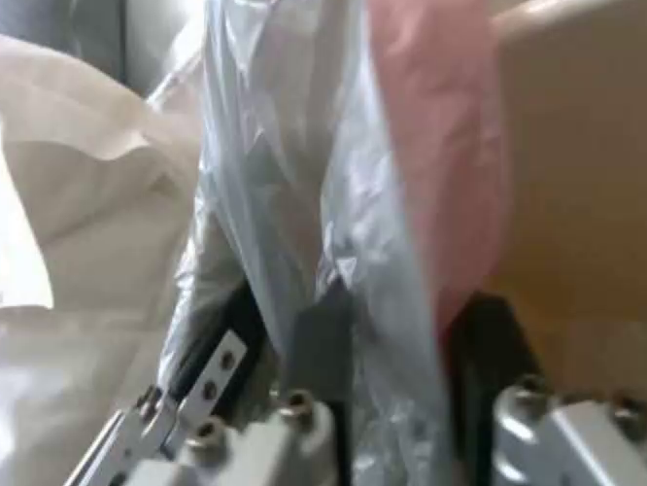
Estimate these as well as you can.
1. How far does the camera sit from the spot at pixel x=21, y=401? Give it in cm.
Somewhere near 37 cm.
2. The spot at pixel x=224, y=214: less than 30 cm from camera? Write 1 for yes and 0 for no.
1
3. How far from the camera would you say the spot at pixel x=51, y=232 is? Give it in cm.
37 cm or so.
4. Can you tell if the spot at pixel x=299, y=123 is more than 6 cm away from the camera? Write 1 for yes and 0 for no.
1
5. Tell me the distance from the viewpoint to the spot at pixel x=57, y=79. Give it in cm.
Roughly 38 cm.
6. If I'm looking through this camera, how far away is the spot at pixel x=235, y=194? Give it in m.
It's 0.14 m away.
